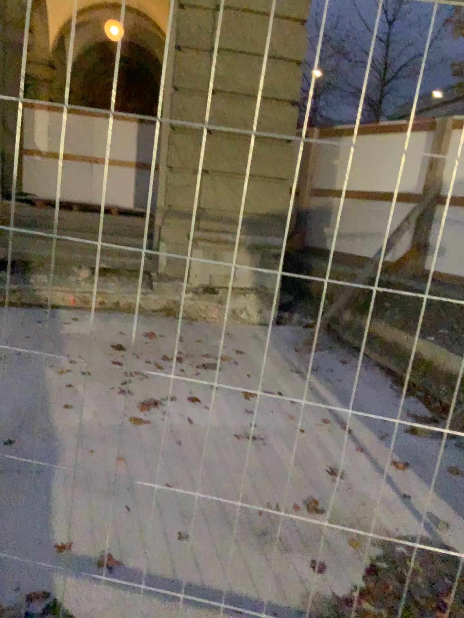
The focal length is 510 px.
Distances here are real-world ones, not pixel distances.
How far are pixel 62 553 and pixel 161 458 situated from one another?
0.93 meters

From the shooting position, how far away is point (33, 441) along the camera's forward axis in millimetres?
3133

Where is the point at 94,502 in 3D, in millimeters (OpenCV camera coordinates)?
(-691, 1011, 2584)

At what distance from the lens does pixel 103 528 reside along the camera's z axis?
2.39m

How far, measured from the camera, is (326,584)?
221 centimetres

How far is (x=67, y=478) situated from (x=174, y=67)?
2.34 meters

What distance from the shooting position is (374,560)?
2.41m

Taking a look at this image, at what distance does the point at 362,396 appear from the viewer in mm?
4949

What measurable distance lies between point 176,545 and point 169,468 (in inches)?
25.7

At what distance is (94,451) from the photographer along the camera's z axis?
307 cm

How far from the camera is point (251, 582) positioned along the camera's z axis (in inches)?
85.5

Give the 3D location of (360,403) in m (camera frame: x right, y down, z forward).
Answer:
(1.21, 0.95, 4.82)

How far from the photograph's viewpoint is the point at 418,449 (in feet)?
12.2

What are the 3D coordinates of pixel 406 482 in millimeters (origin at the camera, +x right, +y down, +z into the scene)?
(1089, 1126, 3186)

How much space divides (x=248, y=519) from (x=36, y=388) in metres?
2.13

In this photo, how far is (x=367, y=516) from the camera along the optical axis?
2.76 m
